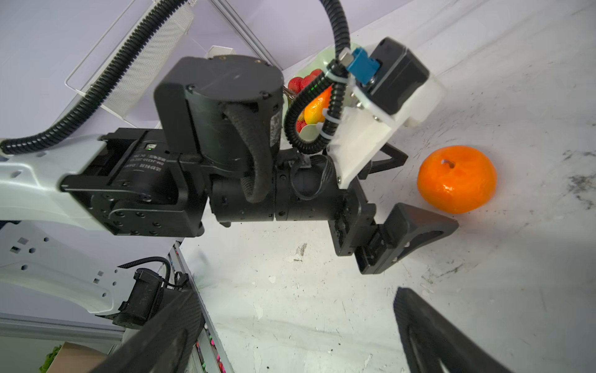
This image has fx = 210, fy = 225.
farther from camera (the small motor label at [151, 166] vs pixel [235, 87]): The small motor label at [151, 166]
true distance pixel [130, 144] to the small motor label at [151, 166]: 3.8 cm
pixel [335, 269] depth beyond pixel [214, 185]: 11.3 cm
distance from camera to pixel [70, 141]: 16.4 cm
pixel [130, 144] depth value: 17.1 cm
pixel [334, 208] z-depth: 17.6 cm
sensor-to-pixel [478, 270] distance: 17.8 cm
